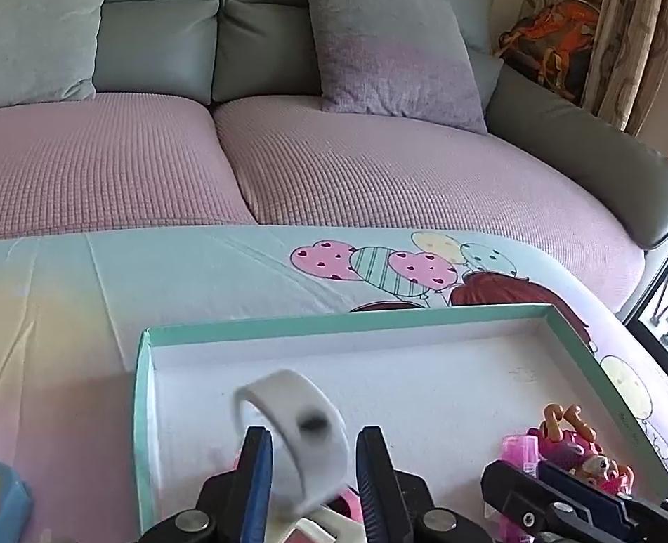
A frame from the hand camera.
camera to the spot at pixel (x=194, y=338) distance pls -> 0.216 meters
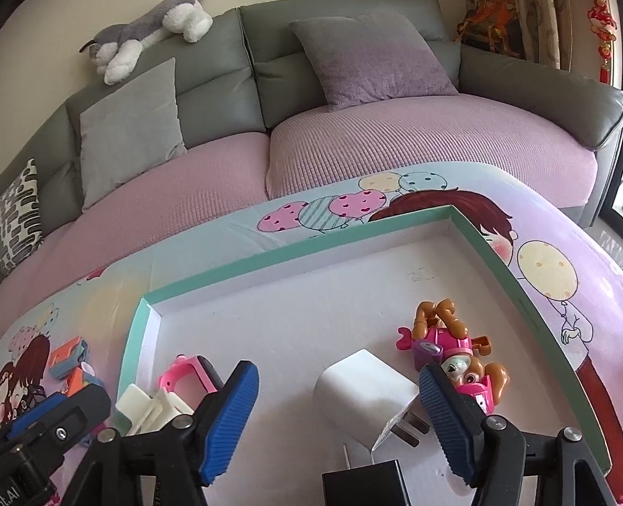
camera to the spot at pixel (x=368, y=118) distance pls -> 0.556 meters
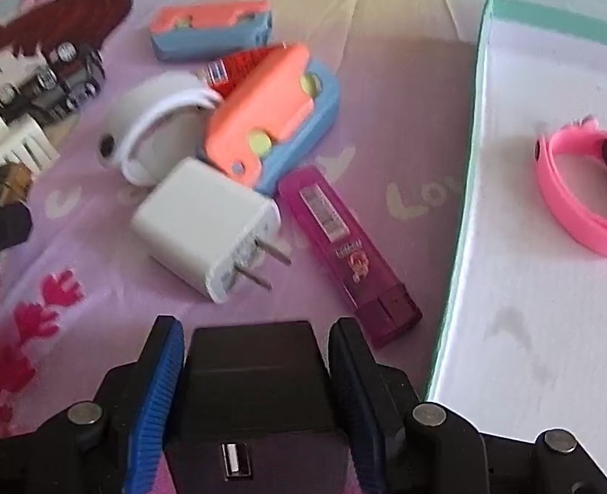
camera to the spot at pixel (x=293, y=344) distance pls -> 0.122 meters
